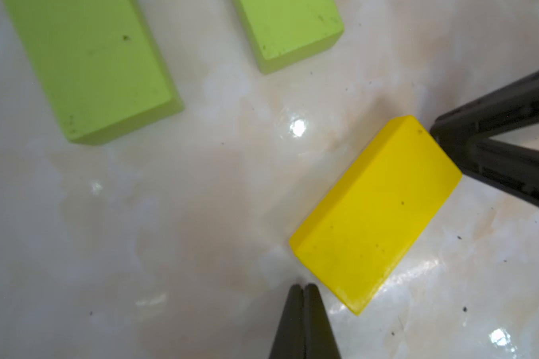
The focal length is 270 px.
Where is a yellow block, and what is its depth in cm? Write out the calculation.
Pixel: (365, 224)
Edges: (320, 280), (436, 143)
Size in pixels = sqrt((436 - 320)^2 + (280 - 143)^2) = 180 px
Actual size: about 5.8 cm
Depth = focal length * actual size / size in pixels = 270 * 5.8 / 180 = 8.7 cm
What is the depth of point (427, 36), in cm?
11.3
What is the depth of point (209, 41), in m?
0.094
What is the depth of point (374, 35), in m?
0.108
